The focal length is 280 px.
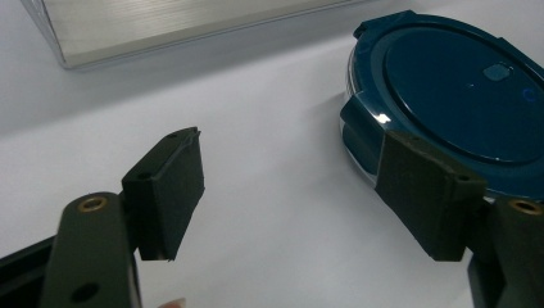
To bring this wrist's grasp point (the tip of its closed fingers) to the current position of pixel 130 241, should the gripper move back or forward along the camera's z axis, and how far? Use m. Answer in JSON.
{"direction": "back", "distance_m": 0.042}

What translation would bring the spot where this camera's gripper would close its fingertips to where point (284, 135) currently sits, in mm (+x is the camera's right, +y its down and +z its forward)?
(5, -10, 110)

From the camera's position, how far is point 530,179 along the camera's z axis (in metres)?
0.144

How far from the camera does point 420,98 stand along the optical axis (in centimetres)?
15.8

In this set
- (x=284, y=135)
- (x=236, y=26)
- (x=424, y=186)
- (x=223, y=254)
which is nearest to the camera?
(x=424, y=186)

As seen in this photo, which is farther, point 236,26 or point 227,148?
point 236,26

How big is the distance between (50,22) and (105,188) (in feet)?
0.496

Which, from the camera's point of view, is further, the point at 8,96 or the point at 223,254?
the point at 8,96

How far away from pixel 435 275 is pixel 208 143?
0.177 metres

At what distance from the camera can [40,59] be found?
0.709 feet

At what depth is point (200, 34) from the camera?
250 millimetres

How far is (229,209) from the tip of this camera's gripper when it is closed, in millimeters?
89

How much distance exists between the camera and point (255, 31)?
0.276 m

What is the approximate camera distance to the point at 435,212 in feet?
0.261

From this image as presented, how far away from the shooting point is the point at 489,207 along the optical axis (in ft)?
0.234

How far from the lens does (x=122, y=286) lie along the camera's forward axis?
0.167ft

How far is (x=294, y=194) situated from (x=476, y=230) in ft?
0.415

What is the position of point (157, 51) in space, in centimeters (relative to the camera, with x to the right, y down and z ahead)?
(-10.0, -8.9, 24.1)

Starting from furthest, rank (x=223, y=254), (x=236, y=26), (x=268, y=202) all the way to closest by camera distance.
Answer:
(x=236, y=26) > (x=268, y=202) > (x=223, y=254)

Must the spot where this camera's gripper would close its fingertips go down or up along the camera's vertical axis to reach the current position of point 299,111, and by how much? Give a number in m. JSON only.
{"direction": "up", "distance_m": 0.031}

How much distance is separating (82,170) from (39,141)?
0.123 ft

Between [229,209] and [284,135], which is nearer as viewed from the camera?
[229,209]

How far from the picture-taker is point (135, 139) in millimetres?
195

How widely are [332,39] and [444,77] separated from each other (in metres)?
0.145

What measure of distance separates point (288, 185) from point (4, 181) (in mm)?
174

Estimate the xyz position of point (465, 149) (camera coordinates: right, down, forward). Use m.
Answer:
(0.100, -0.002, 0.143)

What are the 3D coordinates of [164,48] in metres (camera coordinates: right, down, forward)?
(-0.095, -0.094, 0.244)
